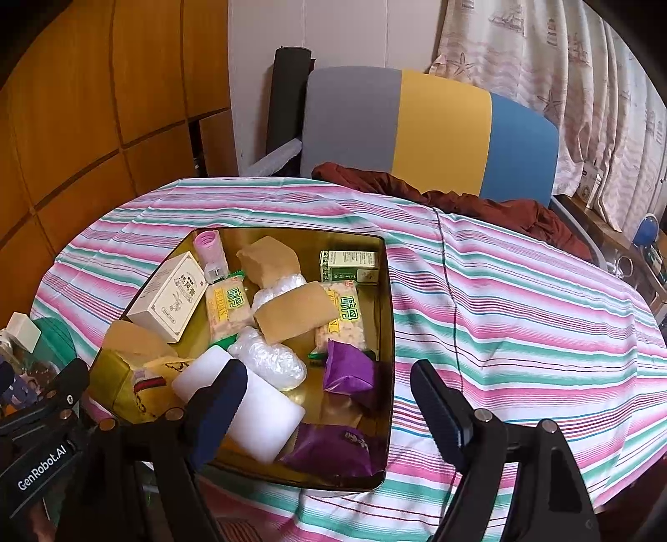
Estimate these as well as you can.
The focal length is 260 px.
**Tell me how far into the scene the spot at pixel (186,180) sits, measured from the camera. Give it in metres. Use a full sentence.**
The spot at pixel (186,180) has a depth from the camera of 0.608 metres.

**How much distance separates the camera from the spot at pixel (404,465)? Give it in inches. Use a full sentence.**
Measured from the camera, the spot at pixel (404,465) is 6.5 inches away.

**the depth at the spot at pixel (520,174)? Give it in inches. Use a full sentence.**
Relative to the camera, the spot at pixel (520,174) sits at a depth of 29.6 inches.

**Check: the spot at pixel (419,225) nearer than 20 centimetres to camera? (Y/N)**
N

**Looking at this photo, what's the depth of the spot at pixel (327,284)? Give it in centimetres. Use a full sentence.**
Relative to the camera, the spot at pixel (327,284) sits at a depth of 29.3 centimetres.

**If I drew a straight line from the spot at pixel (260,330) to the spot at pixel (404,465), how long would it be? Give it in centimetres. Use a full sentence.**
Measured in 3D, the distance from the spot at pixel (260,330) to the spot at pixel (404,465) is 17.2 centimetres.

